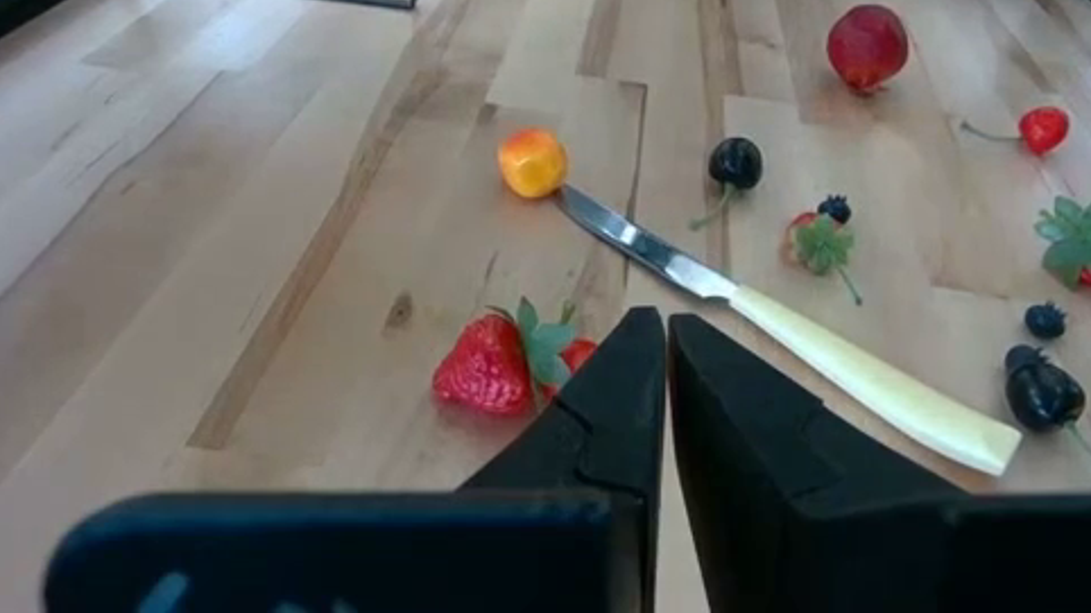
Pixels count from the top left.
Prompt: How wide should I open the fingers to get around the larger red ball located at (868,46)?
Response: Close to 1.8 in.

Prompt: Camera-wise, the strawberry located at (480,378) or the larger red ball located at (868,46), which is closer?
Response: The strawberry, it seems.

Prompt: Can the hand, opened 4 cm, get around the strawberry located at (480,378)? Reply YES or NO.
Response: YES

